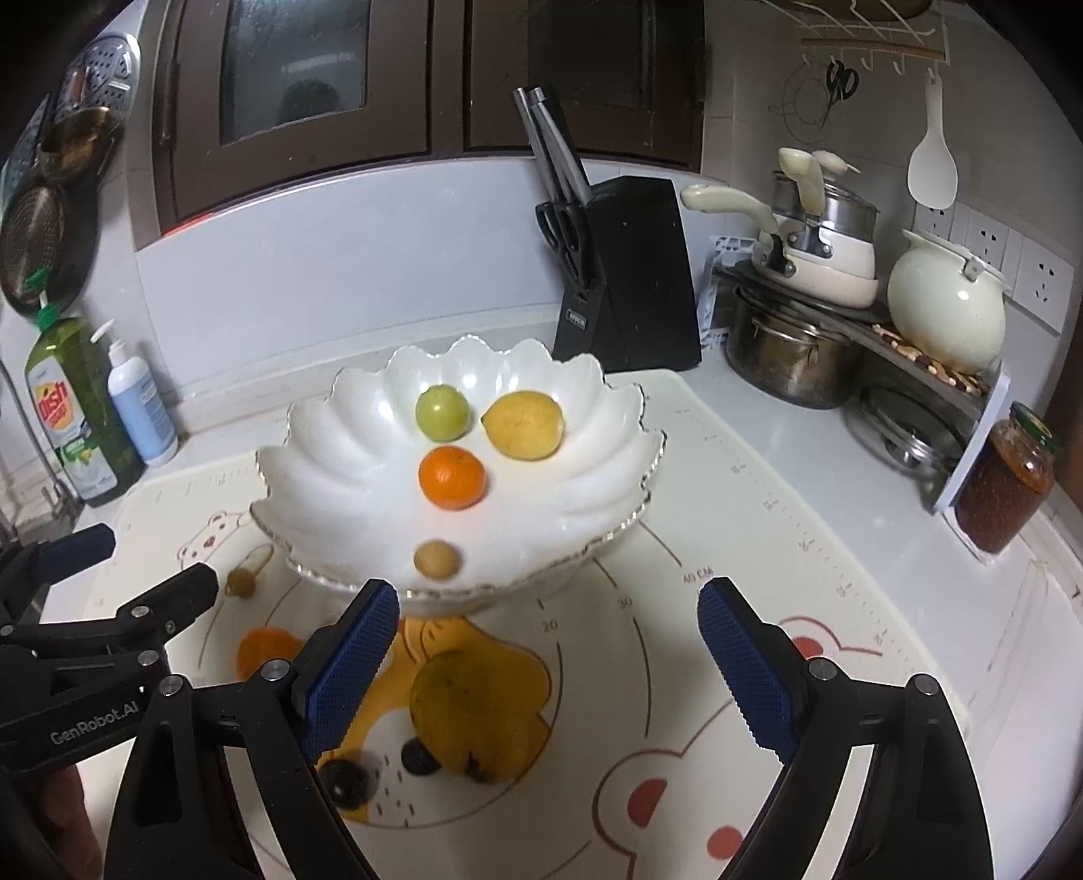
<question>1 inch of clearance, enough for the small yellow fruit at pixel (524,423)? (yes/no)</question>
<answer>No</answer>
<question>Kindly provide the distance between the small yellow fruit at pixel (524,423) and the knife block at pixel (633,316). Report lengths in inches.</question>
<answer>~7.8 inches</answer>
<question>Work out how far the white scalloped bowl is from the camera's viewpoint. Report lengths in inches.</question>
<answer>~11.5 inches</answer>
<question>Estimate the camera's range to the small yellow fruit at pixel (524,423). Report lengths in inches.</question>
<answer>~12.2 inches</answer>
